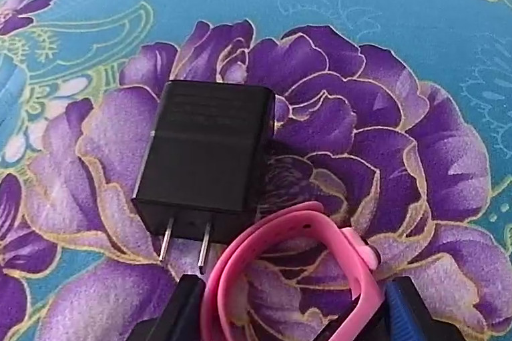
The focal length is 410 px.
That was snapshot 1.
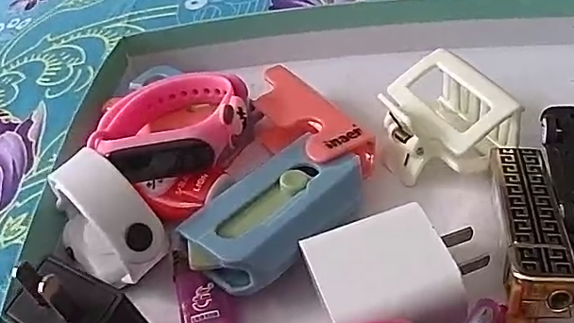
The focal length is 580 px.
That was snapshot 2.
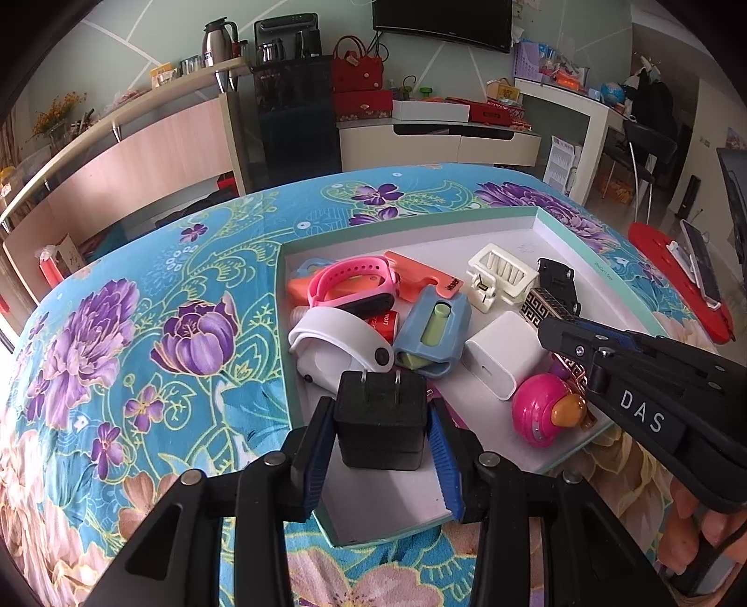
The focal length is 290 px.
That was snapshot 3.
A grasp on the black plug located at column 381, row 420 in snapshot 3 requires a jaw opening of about 0.037 m.
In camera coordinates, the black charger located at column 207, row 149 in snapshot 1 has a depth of 0.129 m.
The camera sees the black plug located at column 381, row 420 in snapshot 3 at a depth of 0.107 m.
